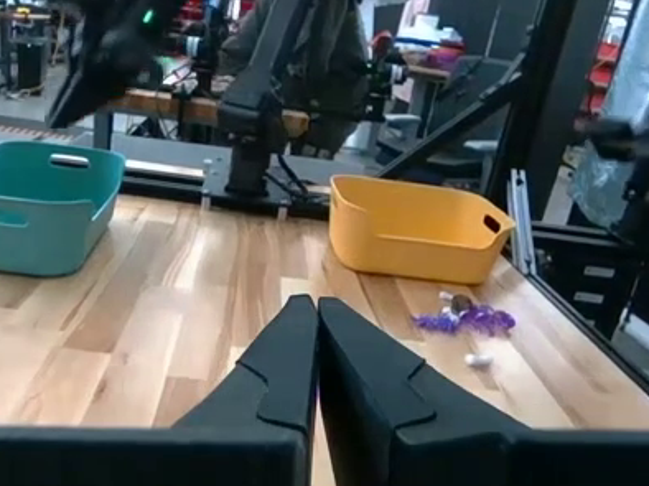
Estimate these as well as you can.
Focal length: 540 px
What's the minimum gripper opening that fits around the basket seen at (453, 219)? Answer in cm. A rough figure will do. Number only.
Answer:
20
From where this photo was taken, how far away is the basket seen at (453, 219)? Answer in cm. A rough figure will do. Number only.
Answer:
71
